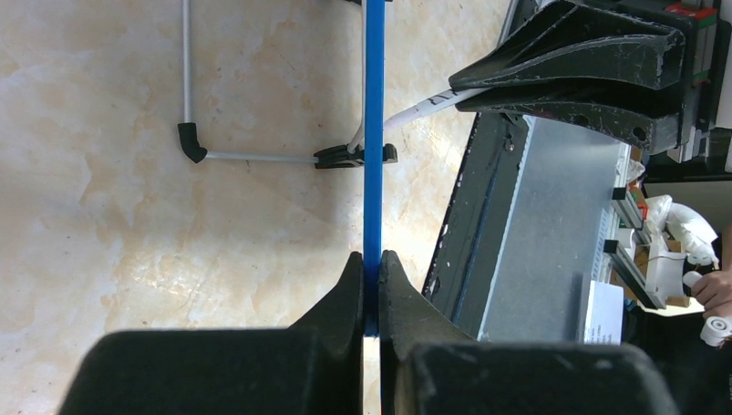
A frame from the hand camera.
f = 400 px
[request] Which of the point at column 574, row 192 and the point at column 412, row 179 is at the greater distance from the camera?
[reply] the point at column 574, row 192
[request] From the viewpoint of this shot, is the point at column 457, row 210 under 20 centimeters away?
[reply] nope
[request] Estimate the real-world distance between the point at column 574, row 192 and the point at column 78, row 11.
[reply] 72.6 centimeters
[request] I'd like to know which is nearer the camera: the point at column 493, row 286 or the point at column 120, row 150.
[reply] the point at column 120, row 150
